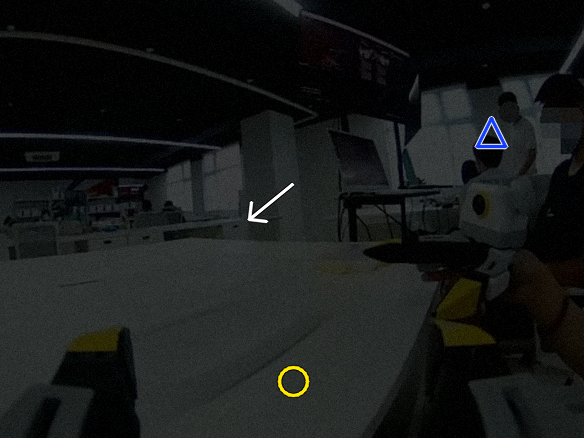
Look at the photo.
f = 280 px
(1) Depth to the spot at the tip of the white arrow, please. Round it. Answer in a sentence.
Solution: I'd estimate 3.9 m.
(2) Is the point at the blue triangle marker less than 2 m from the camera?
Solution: no
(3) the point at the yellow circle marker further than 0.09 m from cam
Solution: yes
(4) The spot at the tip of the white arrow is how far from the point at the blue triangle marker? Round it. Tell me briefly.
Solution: Around 4.2 m, point to point.
